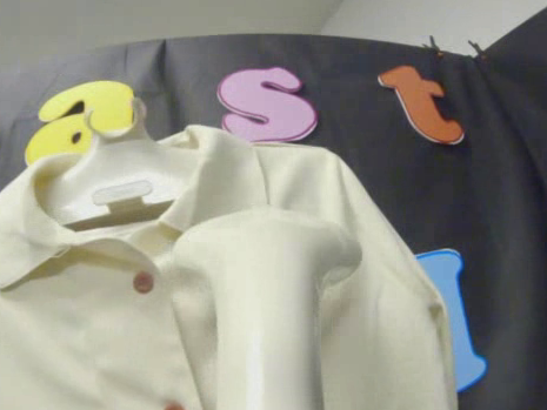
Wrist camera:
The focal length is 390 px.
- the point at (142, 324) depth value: 9.0 in
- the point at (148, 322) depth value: 9.0 in
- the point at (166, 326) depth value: 9.1 in
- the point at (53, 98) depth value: 27.7 in
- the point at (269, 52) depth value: 35.8 in
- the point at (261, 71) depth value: 33.6 in
